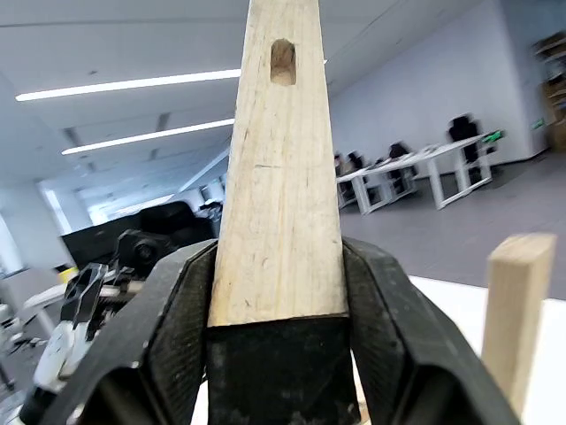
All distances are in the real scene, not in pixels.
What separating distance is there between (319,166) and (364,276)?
0.04m

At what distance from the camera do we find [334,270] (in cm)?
8.2

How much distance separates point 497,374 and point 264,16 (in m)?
0.23

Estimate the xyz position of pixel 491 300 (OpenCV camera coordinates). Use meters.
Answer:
(0.124, 0.042, 0.158)

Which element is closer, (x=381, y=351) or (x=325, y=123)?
(x=381, y=351)

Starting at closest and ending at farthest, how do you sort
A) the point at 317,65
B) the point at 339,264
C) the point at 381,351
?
the point at 381,351, the point at 339,264, the point at 317,65

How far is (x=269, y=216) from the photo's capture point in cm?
8.8

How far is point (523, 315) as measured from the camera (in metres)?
0.15

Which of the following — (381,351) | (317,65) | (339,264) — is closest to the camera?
(381,351)

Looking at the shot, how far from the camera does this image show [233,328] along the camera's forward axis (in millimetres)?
74

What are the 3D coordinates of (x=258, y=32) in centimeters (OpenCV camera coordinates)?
(-0.9, -8.2, 11.3)

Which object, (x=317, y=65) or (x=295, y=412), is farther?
(x=317, y=65)

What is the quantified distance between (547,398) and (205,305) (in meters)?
0.39

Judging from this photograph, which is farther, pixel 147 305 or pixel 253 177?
pixel 253 177

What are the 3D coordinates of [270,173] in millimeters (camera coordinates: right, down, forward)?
(-4, -20, 93)

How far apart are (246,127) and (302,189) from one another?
32 mm

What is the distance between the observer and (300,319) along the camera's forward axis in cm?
7.6

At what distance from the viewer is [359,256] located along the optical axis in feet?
0.24

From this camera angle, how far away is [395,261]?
7.1 cm

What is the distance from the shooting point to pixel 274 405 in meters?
0.07

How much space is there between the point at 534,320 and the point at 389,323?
158 mm

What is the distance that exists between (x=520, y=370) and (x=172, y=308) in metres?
0.20

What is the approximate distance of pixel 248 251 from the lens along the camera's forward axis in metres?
0.08
